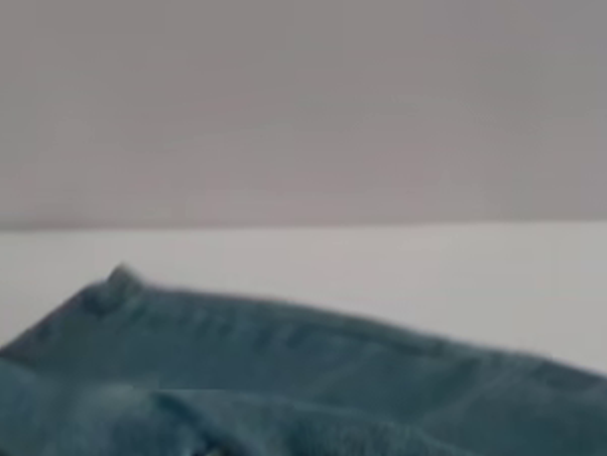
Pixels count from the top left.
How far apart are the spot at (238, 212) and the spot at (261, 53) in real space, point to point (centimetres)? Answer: 10.2 centimeters
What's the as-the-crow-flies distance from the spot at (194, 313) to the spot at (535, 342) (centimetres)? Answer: 15.3 centimeters
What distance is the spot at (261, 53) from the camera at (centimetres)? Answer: 55.8 centimeters
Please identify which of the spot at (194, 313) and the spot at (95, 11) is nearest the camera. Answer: the spot at (194, 313)
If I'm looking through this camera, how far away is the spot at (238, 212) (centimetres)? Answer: 62.8 centimeters
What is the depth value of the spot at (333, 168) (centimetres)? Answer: 57.5 centimeters
